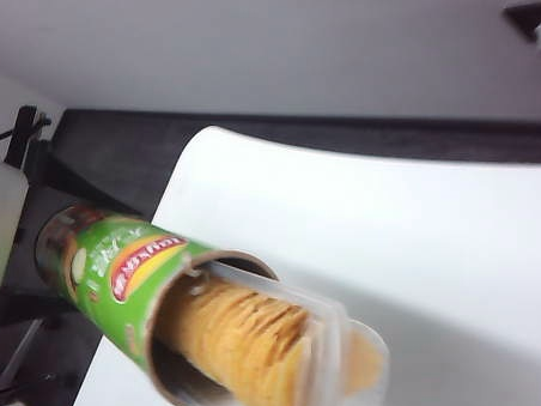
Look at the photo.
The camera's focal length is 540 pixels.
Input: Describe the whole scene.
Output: A green cylindrical can lies tilted with its open end facing the lower right, and a stack of chips in a clear plastic tray is sticking out of it. Below it is a white surface, with a dark area behind and a grey wall or floor beyond. Some dark equipment is partly visible at the left edge.
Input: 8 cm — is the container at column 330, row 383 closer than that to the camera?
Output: no
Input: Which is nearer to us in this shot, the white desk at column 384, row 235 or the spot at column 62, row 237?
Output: spot at column 62, row 237
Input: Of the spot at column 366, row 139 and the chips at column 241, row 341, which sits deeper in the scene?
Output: spot at column 366, row 139
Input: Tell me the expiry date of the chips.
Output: I can't tell from this photo.
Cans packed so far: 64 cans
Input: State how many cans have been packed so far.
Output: 64 cans
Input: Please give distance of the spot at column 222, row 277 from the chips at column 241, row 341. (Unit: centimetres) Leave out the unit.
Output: 3.8
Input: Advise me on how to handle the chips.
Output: Support the plastic tray from below and move it gently, since the chips break easily.
